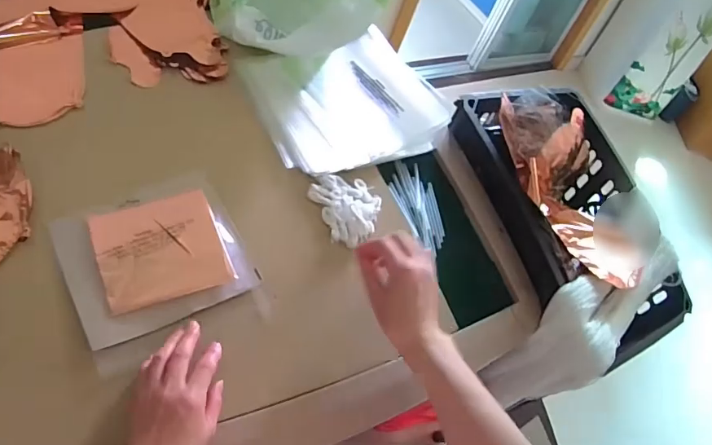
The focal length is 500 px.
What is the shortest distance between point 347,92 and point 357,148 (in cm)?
10.8

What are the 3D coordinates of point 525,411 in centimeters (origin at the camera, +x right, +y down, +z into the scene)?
(37.4, 37.7, 94.9)

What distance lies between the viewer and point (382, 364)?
52.2 cm

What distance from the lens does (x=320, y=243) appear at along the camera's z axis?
1.885 feet

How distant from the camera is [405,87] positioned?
2.493 ft

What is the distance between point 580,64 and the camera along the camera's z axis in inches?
100.47

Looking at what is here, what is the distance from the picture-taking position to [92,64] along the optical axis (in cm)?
61.3

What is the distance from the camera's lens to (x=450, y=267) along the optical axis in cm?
63.6

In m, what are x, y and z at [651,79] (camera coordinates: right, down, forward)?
(1.693, -0.734, 2.335)

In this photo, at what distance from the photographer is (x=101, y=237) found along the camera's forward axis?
489 mm

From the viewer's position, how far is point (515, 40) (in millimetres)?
2232

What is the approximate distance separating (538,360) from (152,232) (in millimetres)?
538

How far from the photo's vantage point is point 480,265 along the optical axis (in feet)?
2.135

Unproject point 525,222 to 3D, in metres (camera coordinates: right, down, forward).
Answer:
(0.240, 0.000, 0.675)

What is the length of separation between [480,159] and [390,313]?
1.080 ft
